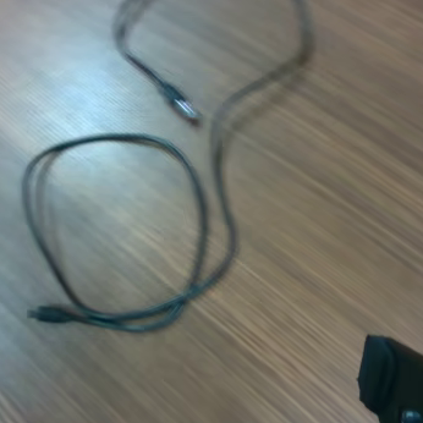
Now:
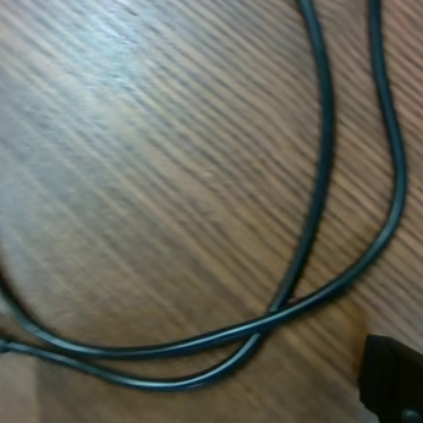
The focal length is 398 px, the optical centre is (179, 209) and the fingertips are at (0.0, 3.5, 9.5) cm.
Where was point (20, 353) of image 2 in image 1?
[75, 322]
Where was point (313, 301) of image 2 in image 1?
[201, 287]
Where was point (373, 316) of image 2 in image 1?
[227, 293]
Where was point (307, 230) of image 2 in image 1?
[198, 258]
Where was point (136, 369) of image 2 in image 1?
[130, 323]
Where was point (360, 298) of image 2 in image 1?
[221, 286]
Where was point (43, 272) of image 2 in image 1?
[87, 284]
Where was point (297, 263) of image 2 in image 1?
[194, 272]
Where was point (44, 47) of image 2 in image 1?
[85, 187]
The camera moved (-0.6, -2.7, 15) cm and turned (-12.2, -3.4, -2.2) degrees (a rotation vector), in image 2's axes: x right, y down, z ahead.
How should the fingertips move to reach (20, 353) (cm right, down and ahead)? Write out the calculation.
Match in image 1: (75, 322)
Lens distortion: small
Without the rotation = (75, 322) rotated by (12.2, 3.4, 2.2) degrees = (101, 230)
Disparity in y = 230 − 353 = -123 px
Pixels from centre = 230 − 209 = 21 px
Depth = (focal length × move down − pixels from centre × move ahead) ÷ disparity = (398 × (-2.7) − 21 × 15) ÷ (-123) = (-1074.6 − 315) ÷ (-123) = -1389.6 ÷ (-123) = 11.3 cm
Right of the camera = (x − centre x) × depth ÷ focal length = (20 − 179) × 11.3 ÷ 398 = -4.5 cm
Down from the camera = (y − centre y) × depth ÷ focal length = (353 − 209) × 11.3 ÷ 398 = 4.1 cm
From the fingertips = (right, down, depth) − fingertips = (-4.5, 4.1, 11.3) − (0.0, 3.5, 9.5) = (-4.5, 0.6, 1.8) cm
Between the fingers? maybe
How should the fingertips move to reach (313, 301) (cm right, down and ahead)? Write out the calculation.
Match in image 1: (201, 287)
Lens distortion: small
Without the rotation = (201, 287) rotated by (12.2, 3.4, 2.2) degrees = (223, 203)
Disparity in y = 203 − 301 = -98 px
Pixels from centre = 203 − 209 = -6 px
Depth = (focal length × move down − pixels from centre × move ahead) ÷ disparity = (398 × (-2.7) − (-6) × 15) ÷ (-98) = (-1074.6 − (-90)) ÷ (-98) = -984.6 ÷ (-98) = 10.0 cm
Right of the camera = (x − centre x) × depth ÷ focal length = (313 − 179) × 10.0 ÷ 398 = 3.4 cm
Down from the camera = (y − centre y) × depth ÷ focal length = (301 − 209) × 10.0 ÷ 398 = 2.3 cm
From the fingertips = (right, down, depth) − fingertips = (3.4, 2.3, 10.0) − (0.0, 3.5, 9.5) = (3.4, -1.2, 0.5) cm
Between the fingers? maybe
